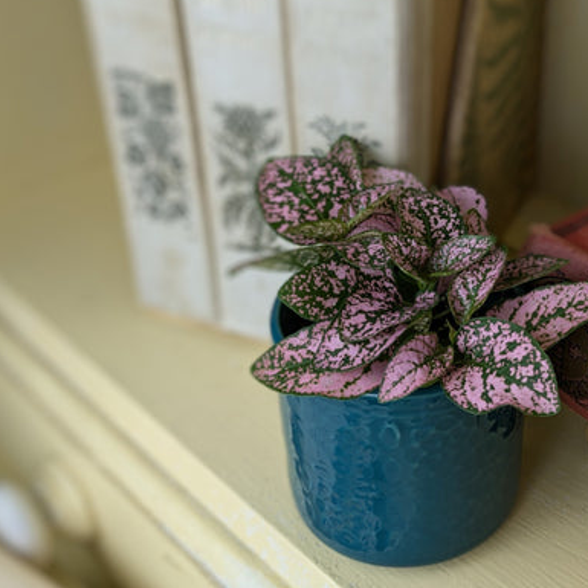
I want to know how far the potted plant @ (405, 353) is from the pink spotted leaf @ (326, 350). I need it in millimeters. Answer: ~22 mm
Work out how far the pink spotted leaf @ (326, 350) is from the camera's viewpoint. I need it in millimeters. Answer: I'd estimate 384 mm.
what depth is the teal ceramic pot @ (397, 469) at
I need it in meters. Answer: Roughly 0.404 m.
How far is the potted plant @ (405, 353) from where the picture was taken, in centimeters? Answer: Maybe 38.0 cm.
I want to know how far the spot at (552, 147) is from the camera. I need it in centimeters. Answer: It's about 60.1 cm away.
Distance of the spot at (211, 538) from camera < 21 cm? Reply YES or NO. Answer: NO
